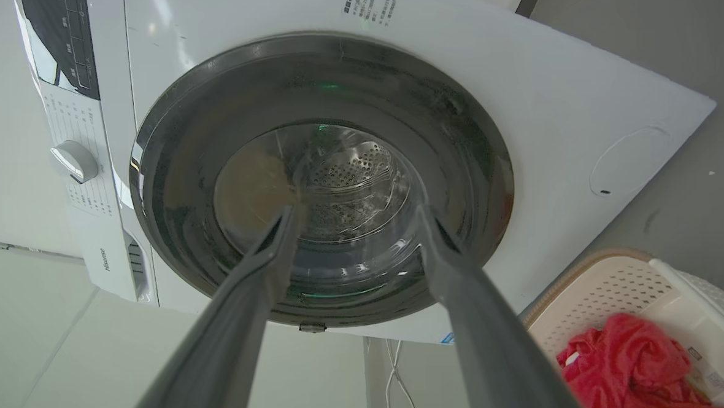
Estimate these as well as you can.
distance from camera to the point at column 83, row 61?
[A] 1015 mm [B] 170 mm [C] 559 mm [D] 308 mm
[D] 308 mm
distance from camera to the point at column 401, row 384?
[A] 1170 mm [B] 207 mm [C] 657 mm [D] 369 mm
[A] 1170 mm
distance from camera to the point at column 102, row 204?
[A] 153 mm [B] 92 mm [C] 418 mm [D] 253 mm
[C] 418 mm
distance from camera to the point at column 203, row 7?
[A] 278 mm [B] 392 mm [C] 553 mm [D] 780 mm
[A] 278 mm
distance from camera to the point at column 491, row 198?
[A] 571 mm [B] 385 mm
[B] 385 mm
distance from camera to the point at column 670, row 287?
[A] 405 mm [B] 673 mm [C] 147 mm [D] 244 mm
[A] 405 mm
